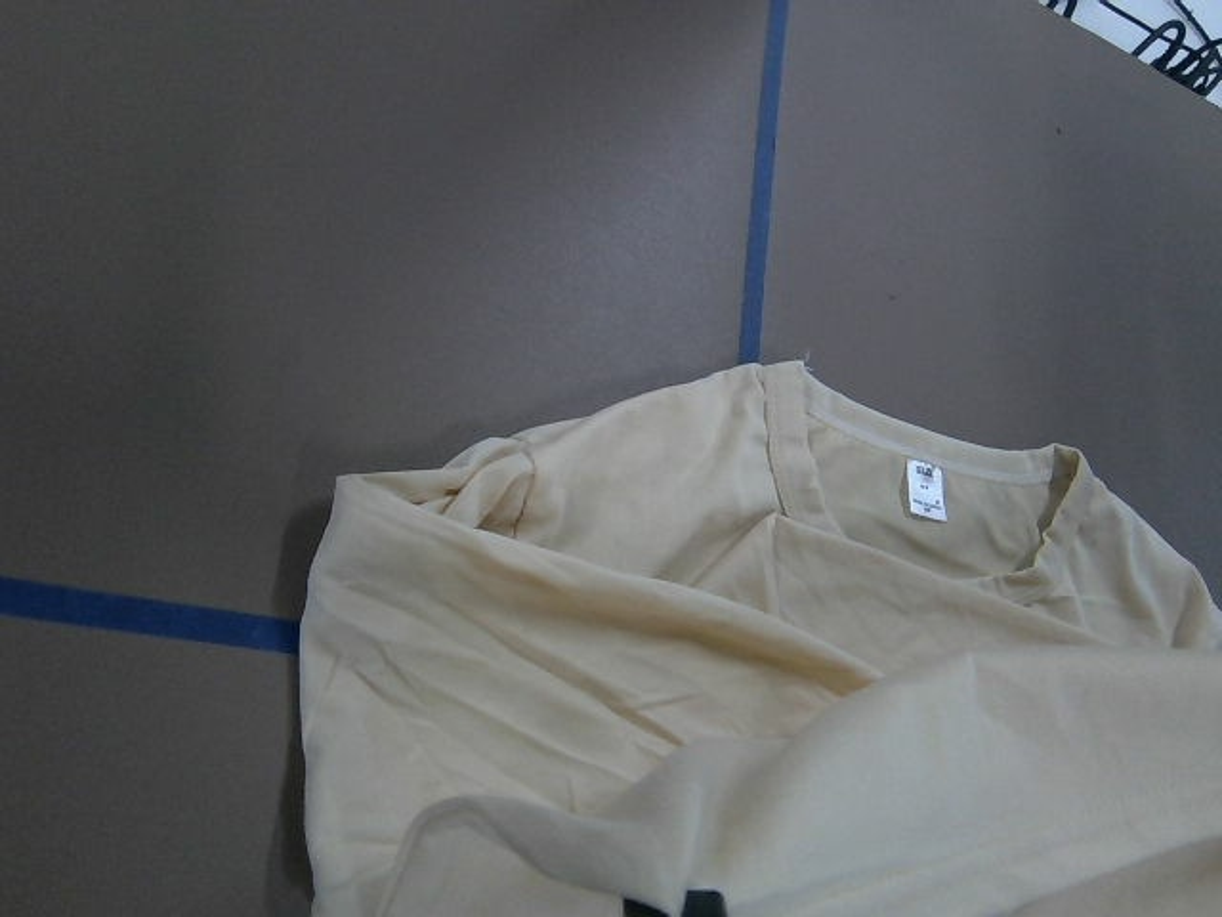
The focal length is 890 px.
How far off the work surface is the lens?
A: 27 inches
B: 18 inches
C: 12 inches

C

